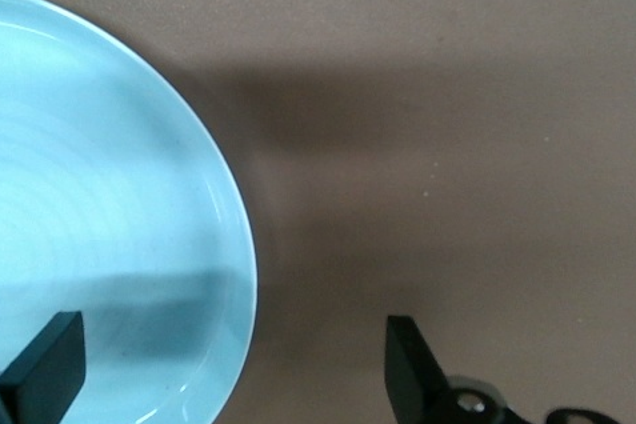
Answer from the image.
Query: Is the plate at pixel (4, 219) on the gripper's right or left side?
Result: Easy: left.
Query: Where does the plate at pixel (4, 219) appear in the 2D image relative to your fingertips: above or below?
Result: The plate at pixel (4, 219) appears above the fingertips in the 2D image.
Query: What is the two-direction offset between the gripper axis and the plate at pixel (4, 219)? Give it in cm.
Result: It's 8.0 cm to the left and 3.2 cm up.
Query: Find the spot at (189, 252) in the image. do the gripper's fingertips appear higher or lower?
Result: In the image, the gripper's fingertips appear lower than the spot at (189, 252).
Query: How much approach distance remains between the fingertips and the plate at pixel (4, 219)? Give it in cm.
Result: Still 1.4 cm.
